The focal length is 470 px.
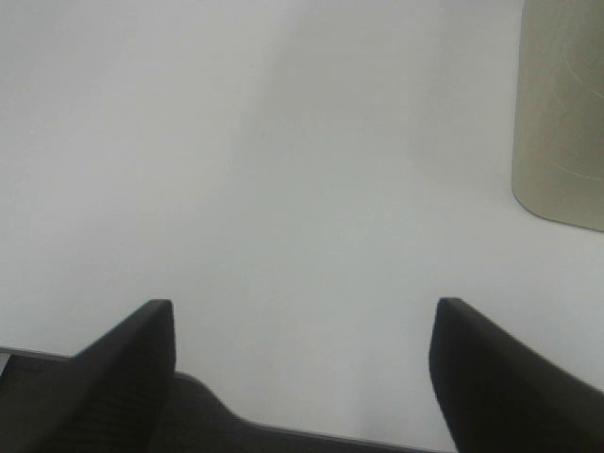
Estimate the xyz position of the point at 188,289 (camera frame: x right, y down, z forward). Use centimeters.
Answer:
(-8.7, 6.0, 36.2)

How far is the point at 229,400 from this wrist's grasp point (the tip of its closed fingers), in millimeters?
227

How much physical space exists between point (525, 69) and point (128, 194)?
0.386 metres

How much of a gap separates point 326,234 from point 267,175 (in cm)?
7.9

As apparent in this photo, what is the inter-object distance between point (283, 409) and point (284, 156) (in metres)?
0.216

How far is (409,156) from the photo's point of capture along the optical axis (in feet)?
1.433

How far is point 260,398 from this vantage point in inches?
12.66

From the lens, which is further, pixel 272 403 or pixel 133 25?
pixel 133 25

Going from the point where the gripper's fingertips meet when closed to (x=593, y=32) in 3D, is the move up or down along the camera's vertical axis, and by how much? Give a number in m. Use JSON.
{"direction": "up", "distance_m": 0.124}

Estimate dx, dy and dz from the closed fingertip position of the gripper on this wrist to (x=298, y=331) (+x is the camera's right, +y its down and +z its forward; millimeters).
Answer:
(-3, 58, 227)

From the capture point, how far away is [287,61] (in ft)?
1.649

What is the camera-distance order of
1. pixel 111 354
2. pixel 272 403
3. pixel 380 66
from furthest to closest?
pixel 380 66, pixel 272 403, pixel 111 354

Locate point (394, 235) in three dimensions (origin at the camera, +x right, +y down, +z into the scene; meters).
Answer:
(0.076, 0.021, 0.392)

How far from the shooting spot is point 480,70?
1.640ft

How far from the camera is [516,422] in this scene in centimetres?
7.9

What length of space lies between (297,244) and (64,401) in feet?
1.029

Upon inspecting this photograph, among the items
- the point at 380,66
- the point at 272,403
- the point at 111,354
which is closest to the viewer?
the point at 111,354

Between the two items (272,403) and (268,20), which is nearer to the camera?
(272,403)

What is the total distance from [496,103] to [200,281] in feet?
1.102

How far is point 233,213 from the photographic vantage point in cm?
39.9

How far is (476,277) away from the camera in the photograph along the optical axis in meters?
0.374

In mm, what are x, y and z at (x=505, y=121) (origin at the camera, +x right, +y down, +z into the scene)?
(197, -86, 462)

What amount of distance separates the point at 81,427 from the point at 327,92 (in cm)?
43.7

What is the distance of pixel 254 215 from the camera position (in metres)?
0.398

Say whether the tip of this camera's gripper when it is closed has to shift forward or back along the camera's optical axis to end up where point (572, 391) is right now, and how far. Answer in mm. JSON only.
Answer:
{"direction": "back", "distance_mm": 42}

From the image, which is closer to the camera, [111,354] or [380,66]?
[111,354]

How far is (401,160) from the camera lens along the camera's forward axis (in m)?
0.434
